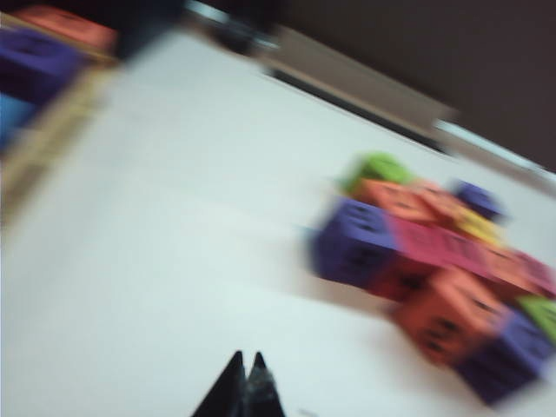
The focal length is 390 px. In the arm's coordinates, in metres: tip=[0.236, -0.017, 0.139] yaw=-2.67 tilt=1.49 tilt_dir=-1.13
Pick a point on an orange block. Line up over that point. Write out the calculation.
Orange block: at (454, 316)
Spot straight below the gripper: below the image
Gap right in the image ≈ 0.176 m
Gap up in the image ≈ 0.141 m
Image right, in the arm's axes = (cos(yaw), sin(yaw)) = (cos(-2.67), sin(-2.67)) = (-0.891, -0.454)
Image up, in the arm's axes = (-sin(yaw), cos(yaw)) = (0.454, -0.891)
Move = gap right · image right + gap up · image up = 0.176 · (-0.891, -0.454) + 0.141 · (0.454, -0.891) = (-0.093, -0.206) m
Target = tip + move = (0.236, -0.017) + (-0.093, -0.206) = (0.143, -0.223) m
Length of the move = √((-0.093)² + (-0.206)²) = 0.226 m
Lined up before the move (within 0.02 m)? 0.226 ≥ 0.02, so no
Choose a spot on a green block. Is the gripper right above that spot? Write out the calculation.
Green block: at (539, 308)
Spot straight below the gripper: below the image
Gap right in the image ≈ 0.280 m
Gap up in the image ≈ 0.184 m
Image right, in the arm's axes = (cos(yaw), sin(yaw)) = (cos(-2.67), sin(-2.67)) = (-0.891, -0.454)
Image up, in the arm's axes = (-sin(yaw), cos(yaw)) = (0.454, -0.891)
Move = gap right · image right + gap up · image up = 0.280 · (-0.891, -0.454) + 0.184 · (0.454, -0.891) = (-0.166, -0.291) m
Target = tip + move = (0.236, -0.017) + (-0.166, -0.291) = (0.070, -0.308) m
Length of the move = √((-0.166)² + (-0.291)²) = 0.335 m
Lined up (within 0.02 m)? 0.335 ≥ 0.02, so no
